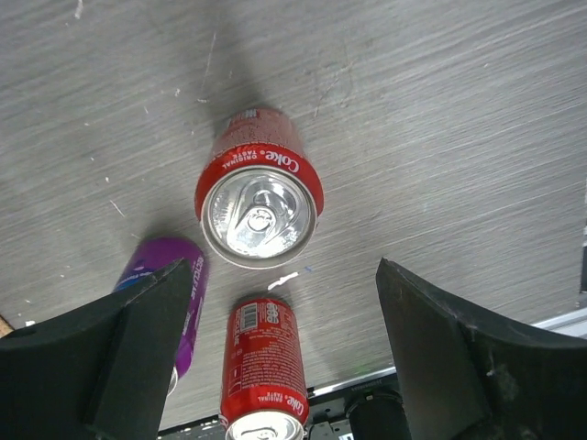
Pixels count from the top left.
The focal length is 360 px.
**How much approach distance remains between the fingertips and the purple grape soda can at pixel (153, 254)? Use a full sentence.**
In the gripper's forward direction, the gap from the tips to the purple grape soda can at pixel (153, 254) measures 0.07 metres.

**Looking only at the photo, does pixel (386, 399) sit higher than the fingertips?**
No.

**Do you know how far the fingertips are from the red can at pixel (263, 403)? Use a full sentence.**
From the fingertips, the distance to the red can at pixel (263, 403) comes to 0.13 metres.

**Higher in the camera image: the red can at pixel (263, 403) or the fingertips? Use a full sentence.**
In the camera image, the fingertips appear higher than the red can at pixel (263, 403).

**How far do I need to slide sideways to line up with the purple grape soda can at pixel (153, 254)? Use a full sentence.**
The horizontal offset in the image from the tool tip to the purple grape soda can at pixel (153, 254) is 0.10 metres left.

